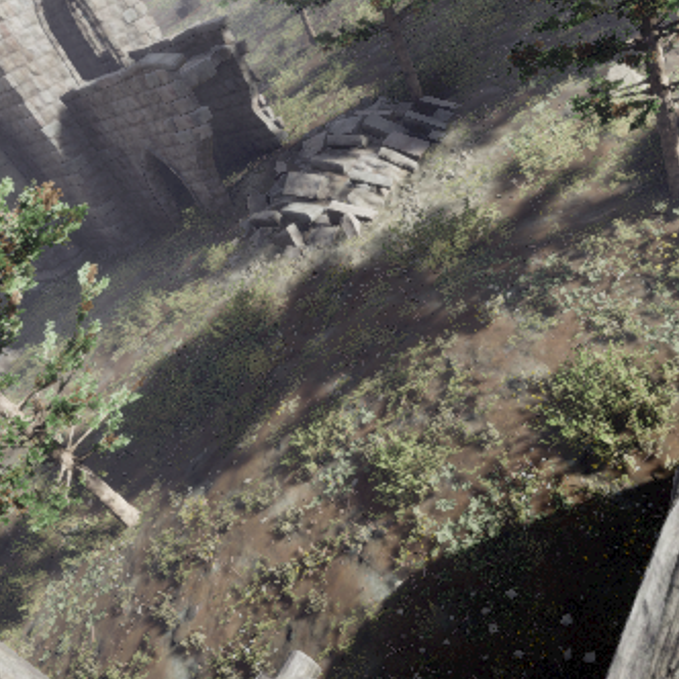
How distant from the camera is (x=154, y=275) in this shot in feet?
70.0

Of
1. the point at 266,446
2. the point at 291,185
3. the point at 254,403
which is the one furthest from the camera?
the point at 291,185

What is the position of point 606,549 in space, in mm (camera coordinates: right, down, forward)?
(3344, 2624, 8016)

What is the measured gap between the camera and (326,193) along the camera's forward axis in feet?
57.0

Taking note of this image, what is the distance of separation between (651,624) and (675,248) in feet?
28.5

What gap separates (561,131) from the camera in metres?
14.0

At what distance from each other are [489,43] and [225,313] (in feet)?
37.8

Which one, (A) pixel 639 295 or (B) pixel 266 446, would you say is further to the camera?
(B) pixel 266 446

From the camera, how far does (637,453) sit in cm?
875

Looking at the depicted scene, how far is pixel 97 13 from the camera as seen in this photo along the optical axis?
22.2 metres

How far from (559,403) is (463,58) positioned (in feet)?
45.9

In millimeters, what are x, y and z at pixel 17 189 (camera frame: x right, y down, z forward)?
(-11050, -5156, 23045)

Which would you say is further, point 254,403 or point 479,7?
point 479,7

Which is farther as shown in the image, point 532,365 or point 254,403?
point 254,403

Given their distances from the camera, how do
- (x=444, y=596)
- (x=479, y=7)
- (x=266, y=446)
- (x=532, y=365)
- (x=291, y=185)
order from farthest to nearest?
(x=479, y=7) > (x=291, y=185) > (x=266, y=446) > (x=532, y=365) > (x=444, y=596)

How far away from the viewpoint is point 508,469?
936 cm

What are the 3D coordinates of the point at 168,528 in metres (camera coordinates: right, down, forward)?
(-3.24, 3.61, 12.52)

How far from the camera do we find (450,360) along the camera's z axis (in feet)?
37.2

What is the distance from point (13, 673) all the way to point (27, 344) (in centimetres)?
1350

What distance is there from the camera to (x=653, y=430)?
881cm

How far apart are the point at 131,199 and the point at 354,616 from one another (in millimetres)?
18391

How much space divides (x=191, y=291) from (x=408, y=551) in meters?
11.9

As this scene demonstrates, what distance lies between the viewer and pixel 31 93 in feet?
68.5
